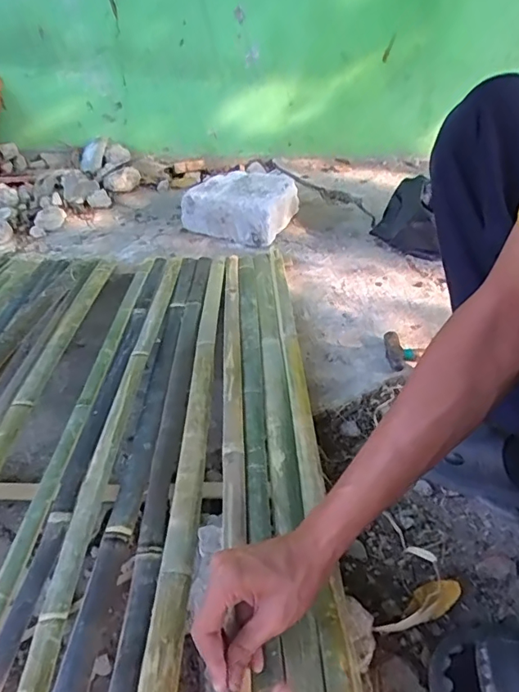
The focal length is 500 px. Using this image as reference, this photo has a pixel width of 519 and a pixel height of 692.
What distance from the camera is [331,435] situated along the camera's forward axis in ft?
2.449

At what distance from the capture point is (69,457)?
0.641 meters

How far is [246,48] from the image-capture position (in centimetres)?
131.6

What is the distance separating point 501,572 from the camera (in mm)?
578

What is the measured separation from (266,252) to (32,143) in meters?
1.019

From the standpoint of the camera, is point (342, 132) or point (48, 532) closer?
point (48, 532)

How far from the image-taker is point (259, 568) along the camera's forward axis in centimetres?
42.7

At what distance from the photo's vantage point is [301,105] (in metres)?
1.406

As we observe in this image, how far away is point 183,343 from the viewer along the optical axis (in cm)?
84.5

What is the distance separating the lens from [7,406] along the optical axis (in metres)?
0.708

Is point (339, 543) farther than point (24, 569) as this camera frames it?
No

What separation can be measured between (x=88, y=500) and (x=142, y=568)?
0.111 m

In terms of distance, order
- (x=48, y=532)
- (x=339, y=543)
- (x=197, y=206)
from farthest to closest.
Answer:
1. (x=197, y=206)
2. (x=48, y=532)
3. (x=339, y=543)

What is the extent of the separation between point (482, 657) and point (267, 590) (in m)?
0.228

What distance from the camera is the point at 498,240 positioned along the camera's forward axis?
1.624 ft

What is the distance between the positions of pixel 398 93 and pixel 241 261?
0.739 meters

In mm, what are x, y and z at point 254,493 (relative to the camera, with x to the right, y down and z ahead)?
(-6, 172, 585)

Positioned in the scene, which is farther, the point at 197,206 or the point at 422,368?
the point at 197,206

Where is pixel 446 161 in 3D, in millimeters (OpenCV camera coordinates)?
(196, -194, 527)

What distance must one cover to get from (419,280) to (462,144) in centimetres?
56.0

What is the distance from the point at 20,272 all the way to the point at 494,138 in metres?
0.887

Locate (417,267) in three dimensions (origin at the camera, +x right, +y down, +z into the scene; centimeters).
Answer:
(34.5, -17.3, 110.0)

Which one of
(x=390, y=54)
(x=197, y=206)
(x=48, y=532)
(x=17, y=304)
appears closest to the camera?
(x=48, y=532)
